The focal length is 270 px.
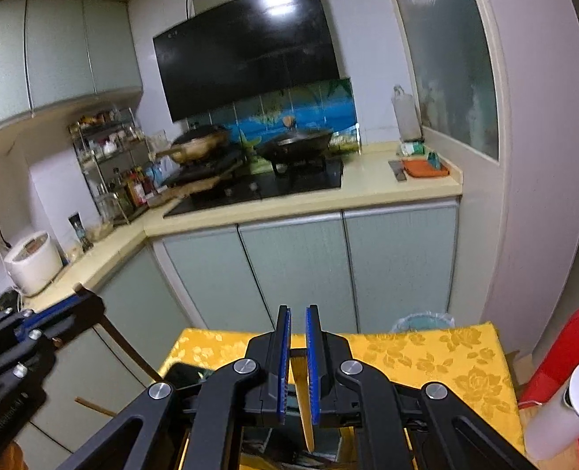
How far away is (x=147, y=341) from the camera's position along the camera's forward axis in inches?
37.96

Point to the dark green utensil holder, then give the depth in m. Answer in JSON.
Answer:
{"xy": [327, 467], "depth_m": 0.187}

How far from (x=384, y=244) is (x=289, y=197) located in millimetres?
350

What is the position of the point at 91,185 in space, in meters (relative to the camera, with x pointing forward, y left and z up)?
(1.123, 1.030, 0.270)

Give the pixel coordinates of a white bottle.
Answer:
(573,413)

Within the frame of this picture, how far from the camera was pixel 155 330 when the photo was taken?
1.023m

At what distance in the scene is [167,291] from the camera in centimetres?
115.0

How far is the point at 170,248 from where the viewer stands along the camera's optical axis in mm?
1057

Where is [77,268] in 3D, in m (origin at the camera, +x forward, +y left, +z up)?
(0.857, 0.869, -0.121)

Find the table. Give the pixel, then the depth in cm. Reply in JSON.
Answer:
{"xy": [455, 364], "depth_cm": 34.6}

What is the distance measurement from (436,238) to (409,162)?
286 mm

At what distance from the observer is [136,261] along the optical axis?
3.225ft

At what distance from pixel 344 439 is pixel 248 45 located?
133.2cm

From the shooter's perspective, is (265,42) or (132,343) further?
(265,42)

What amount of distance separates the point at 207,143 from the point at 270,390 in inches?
43.52

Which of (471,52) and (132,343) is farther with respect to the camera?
(132,343)

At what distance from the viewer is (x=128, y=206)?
119.9 cm

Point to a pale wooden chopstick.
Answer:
(304, 417)

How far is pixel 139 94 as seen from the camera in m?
1.282

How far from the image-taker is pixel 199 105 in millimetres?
1165

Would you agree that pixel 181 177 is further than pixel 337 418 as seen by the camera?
Yes
